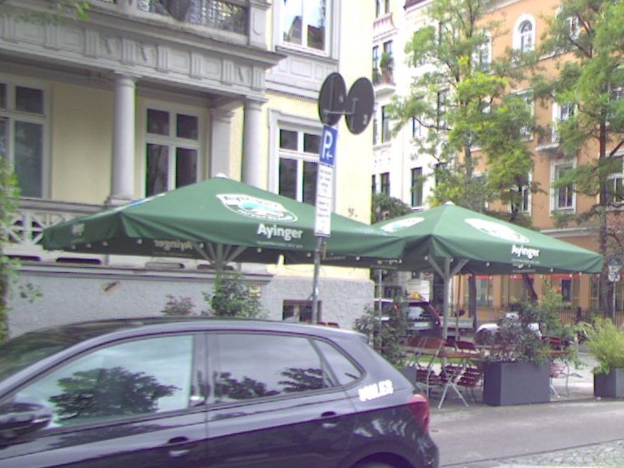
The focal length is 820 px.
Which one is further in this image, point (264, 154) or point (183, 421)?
point (264, 154)

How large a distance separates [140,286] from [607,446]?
861 cm

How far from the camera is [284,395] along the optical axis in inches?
175

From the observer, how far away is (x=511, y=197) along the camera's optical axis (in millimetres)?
34057

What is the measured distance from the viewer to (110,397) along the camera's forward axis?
163 inches

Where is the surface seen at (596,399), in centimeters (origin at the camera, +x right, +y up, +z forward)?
(418, -234, 1151)

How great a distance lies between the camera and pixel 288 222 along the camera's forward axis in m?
9.80

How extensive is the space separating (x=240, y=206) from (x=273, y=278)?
7.29 metres

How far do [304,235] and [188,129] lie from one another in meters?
8.74

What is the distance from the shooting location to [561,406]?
10.6 m

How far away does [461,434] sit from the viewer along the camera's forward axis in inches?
340

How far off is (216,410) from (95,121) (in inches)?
482

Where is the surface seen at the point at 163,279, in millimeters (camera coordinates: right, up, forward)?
(-2405, -748, 14412)

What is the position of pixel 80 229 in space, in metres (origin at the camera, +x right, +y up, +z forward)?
(-2.62, 0.02, 10.28)

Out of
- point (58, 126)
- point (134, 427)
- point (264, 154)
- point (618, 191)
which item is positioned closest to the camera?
point (134, 427)

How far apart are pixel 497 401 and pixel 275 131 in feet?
27.0

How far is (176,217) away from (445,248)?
137 inches

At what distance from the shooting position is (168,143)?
16.5 m

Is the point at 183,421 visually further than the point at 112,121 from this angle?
No

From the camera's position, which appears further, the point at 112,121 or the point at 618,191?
the point at 618,191

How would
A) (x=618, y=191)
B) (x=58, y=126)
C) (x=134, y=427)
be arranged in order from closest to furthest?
(x=134, y=427), (x=58, y=126), (x=618, y=191)

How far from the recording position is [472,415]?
9738mm

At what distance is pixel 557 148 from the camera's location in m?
32.3
